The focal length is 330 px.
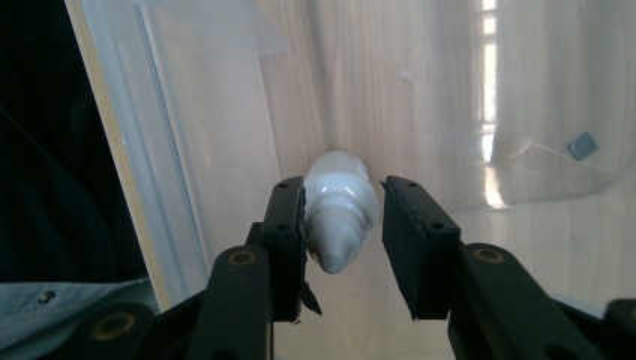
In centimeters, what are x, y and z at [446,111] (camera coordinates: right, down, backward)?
(6.2, -3.3, -15.6)

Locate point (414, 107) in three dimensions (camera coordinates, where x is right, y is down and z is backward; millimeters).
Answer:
(47, -35, -157)

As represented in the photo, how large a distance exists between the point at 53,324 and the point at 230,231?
0.778 ft

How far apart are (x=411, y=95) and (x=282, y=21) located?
2.74 inches

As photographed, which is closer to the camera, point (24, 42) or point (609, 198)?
point (609, 198)

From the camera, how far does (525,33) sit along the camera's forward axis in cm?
14.6

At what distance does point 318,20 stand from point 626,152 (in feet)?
0.525

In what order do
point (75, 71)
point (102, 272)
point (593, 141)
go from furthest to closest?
point (102, 272)
point (75, 71)
point (593, 141)

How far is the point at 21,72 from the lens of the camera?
0.195 metres

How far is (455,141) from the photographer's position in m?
0.159

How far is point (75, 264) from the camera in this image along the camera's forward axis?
24.5 centimetres

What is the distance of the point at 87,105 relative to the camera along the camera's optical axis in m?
0.219

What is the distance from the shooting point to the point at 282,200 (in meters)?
0.090

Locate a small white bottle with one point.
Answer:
(341, 215)

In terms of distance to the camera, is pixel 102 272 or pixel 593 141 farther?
pixel 102 272

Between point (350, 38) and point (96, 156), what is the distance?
0.195 meters

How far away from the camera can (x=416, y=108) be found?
0.157 metres

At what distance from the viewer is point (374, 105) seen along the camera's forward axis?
158 millimetres
